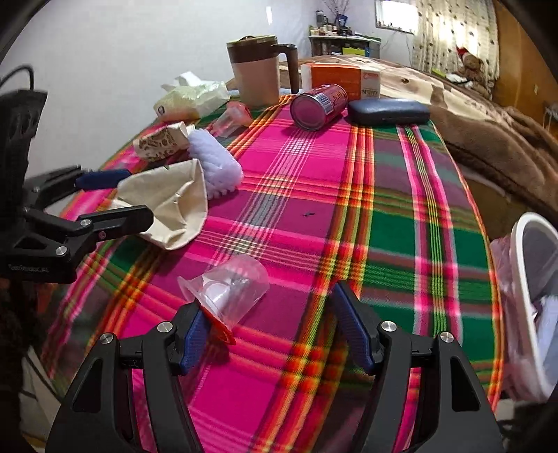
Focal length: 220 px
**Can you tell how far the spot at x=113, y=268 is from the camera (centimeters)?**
15.1cm.

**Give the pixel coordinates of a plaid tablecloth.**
x=314, y=195

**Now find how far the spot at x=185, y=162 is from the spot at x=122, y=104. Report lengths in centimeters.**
121.0cm.

